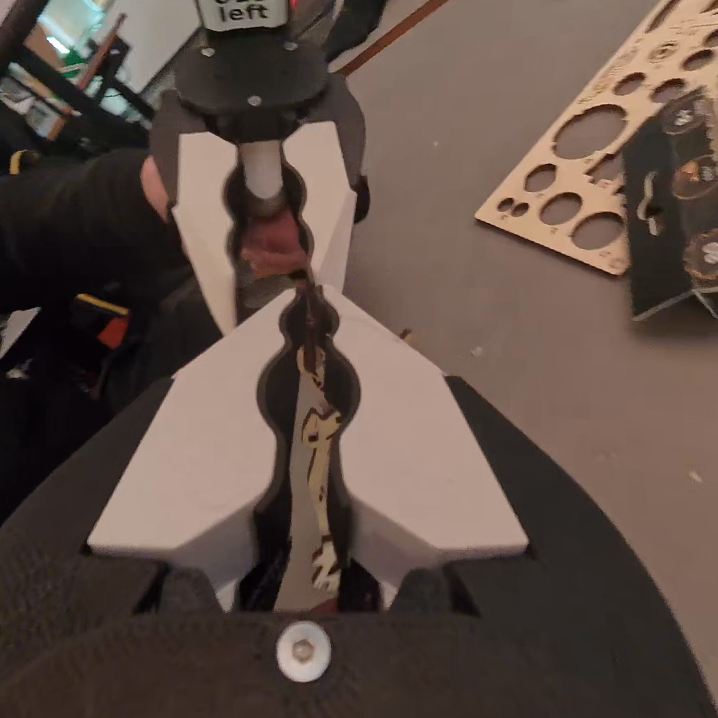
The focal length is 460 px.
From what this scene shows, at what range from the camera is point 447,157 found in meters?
0.312

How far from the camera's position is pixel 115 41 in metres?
2.380

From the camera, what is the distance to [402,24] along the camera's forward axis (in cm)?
43.1

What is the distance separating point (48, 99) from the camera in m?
1.832

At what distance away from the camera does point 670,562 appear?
16.4cm

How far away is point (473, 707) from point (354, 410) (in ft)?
0.180

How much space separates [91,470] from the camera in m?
0.070

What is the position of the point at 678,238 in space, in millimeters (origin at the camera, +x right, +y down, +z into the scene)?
(113, -45, 180)

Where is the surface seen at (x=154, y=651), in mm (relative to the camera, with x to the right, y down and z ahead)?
(-23, 31, 49)

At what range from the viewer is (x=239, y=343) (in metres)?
0.101

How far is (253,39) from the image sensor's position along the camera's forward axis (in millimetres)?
211

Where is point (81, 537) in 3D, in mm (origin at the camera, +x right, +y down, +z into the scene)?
(-40, 25, 62)

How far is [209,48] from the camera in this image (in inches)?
8.13
